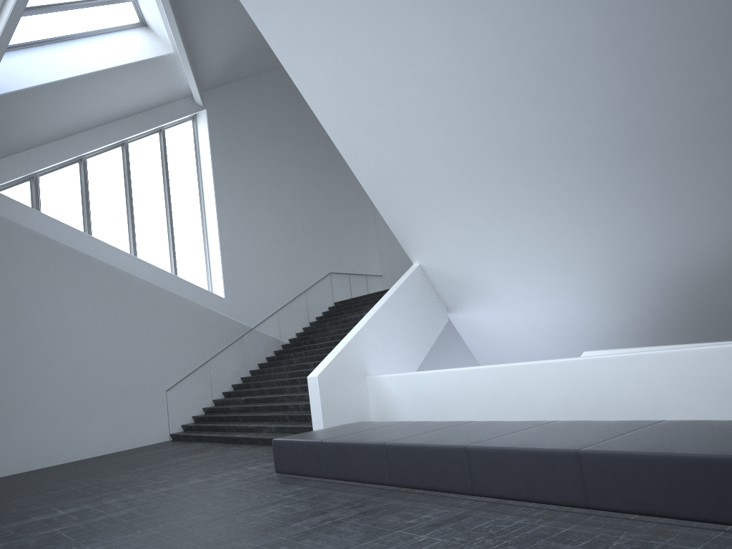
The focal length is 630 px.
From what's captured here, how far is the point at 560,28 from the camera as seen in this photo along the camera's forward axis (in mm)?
8303

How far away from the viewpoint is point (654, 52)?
7.87 m

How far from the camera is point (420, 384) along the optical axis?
1163 cm

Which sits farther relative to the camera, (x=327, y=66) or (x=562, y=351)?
(x=562, y=351)

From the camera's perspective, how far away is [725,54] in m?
7.40

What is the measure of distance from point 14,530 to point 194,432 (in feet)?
28.3

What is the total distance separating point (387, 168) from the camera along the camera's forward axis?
13.5m

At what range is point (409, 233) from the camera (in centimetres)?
1545

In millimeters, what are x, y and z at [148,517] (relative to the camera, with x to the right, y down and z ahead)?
(-2467, 2750, 7184)

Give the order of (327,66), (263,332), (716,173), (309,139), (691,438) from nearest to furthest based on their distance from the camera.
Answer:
(691,438) → (716,173) → (327,66) → (263,332) → (309,139)

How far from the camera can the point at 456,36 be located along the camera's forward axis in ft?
30.8

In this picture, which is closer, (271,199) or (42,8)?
(42,8)

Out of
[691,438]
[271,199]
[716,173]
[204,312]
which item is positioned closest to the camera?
[691,438]

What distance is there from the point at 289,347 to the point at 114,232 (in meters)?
6.29

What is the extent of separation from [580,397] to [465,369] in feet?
7.17

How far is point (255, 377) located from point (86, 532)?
11.1 m

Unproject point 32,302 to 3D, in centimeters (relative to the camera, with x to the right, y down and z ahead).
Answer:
(-738, 61, 1403)

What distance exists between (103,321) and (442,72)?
10.2 meters

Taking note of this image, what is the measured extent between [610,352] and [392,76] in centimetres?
596

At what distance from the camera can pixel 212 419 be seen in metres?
16.1

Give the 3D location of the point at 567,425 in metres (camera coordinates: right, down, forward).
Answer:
(1.97, 1.48, 6.22)

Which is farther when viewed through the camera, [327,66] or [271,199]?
[271,199]

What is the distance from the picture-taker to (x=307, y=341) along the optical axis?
1911 centimetres
